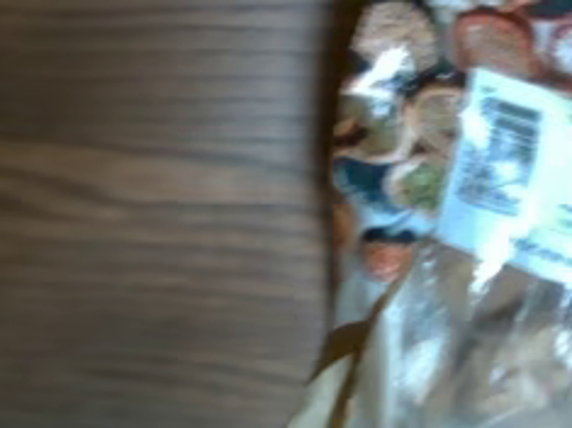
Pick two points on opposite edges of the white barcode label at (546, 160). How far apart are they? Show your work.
True size ~ 3.8 cm
Edge pixels: (521, 265), (563, 95)
Apparent size = sqrt((563 - 521)**2 + (265 - 95)**2) = 175 px
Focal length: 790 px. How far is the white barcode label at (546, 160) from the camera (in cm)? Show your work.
Depth = focal length * true size / apparent size = 790 * 3.8 / 175 = 17.2 cm
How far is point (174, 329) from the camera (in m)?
0.20
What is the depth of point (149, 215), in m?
0.19
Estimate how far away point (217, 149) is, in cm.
19.4
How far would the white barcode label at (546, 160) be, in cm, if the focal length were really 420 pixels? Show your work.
Depth = focal length * true size / apparent size = 420 * 3.8 / 175 = 9.1 cm
